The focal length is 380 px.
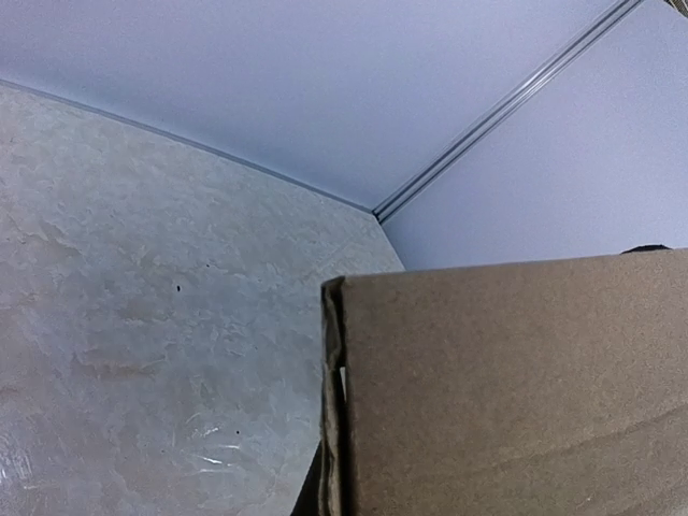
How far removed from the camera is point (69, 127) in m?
0.33

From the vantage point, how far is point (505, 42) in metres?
0.61

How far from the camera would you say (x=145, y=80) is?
412 mm

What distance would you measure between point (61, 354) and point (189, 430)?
11.3 centimetres

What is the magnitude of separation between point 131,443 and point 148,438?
15 millimetres

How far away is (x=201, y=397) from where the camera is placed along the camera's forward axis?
0.930 feet

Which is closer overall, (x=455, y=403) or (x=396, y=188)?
(x=455, y=403)

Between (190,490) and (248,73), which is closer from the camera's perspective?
(190,490)

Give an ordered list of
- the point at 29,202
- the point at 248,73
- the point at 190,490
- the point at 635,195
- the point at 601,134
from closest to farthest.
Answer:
1. the point at 190,490
2. the point at 29,202
3. the point at 248,73
4. the point at 635,195
5. the point at 601,134

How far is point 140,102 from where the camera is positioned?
1.426ft

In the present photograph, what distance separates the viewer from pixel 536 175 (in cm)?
71.4

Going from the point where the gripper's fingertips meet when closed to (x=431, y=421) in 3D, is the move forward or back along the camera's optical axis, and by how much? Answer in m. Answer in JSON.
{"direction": "back", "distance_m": 0.047}

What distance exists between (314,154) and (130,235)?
415 mm

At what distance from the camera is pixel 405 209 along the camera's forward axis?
908 millimetres

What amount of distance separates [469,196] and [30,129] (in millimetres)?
799

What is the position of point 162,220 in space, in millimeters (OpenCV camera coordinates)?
(-194, -40, 371)

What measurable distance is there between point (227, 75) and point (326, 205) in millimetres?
309

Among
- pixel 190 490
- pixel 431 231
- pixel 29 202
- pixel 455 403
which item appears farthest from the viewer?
pixel 431 231

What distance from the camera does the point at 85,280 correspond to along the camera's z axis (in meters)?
0.26

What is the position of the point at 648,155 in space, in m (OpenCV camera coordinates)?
(0.600, -0.204, 0.563)

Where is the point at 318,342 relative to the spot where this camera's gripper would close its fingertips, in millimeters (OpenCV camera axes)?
(-33, 48, 348)

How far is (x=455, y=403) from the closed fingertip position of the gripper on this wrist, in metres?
0.06

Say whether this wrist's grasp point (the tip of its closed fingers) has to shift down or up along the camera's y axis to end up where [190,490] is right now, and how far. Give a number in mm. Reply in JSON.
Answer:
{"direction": "down", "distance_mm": 116}

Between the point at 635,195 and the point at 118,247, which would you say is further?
the point at 635,195

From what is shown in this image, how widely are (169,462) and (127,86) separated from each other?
0.44 m

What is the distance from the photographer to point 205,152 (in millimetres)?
511

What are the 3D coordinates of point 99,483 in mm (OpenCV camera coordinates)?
(-158, 144, 178)
